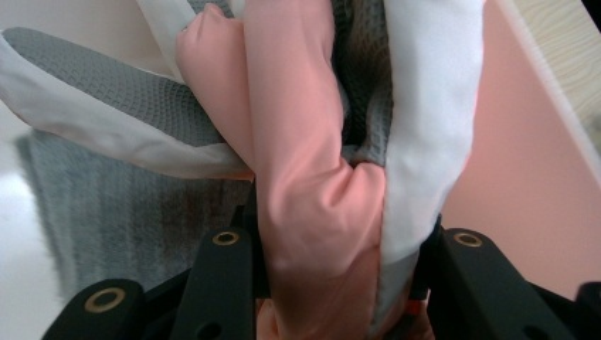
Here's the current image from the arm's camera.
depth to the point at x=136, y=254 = 6.6 in
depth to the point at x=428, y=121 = 2.6 in
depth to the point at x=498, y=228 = 10.9 in
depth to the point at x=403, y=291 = 3.0 in
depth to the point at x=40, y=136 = 6.4 in
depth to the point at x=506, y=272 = 2.4 in
